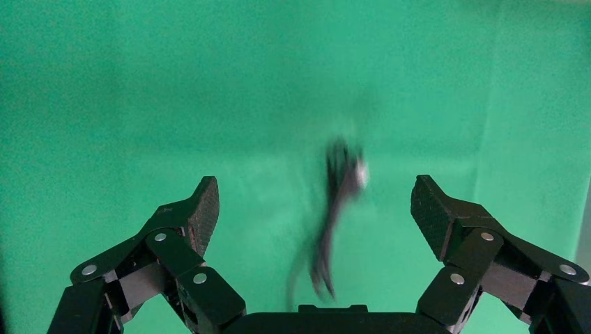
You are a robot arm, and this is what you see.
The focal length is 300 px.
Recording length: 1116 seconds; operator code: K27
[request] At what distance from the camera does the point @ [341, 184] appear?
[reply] 27.9 cm
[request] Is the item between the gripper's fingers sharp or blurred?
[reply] Blurred, as if by motion
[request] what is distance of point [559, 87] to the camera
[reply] 31.1 cm
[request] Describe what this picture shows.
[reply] A black two-fingered gripper is open above a green surface, with a blurry, dark, elongated object that has a pale spot near its top between the fingers.
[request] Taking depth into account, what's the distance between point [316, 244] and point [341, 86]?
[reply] 14.5 cm
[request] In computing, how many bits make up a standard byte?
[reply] Eight bits
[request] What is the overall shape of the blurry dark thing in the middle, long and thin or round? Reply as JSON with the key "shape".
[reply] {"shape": "long and thin"}
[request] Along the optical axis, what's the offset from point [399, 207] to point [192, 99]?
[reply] -5.7 cm
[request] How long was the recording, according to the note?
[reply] The recording was 1116 seconds long.
